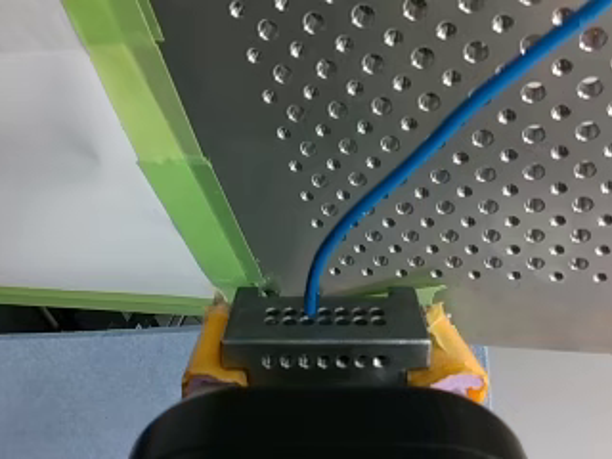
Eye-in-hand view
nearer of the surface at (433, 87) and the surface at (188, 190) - the surface at (433, 87)
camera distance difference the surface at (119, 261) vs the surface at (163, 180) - 79 millimeters
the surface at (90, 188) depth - 352 millimeters
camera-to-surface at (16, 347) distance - 481 millimeters
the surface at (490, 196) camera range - 271 millimeters
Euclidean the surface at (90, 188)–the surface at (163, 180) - 56 millimeters
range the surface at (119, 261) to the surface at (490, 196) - 258 millimeters
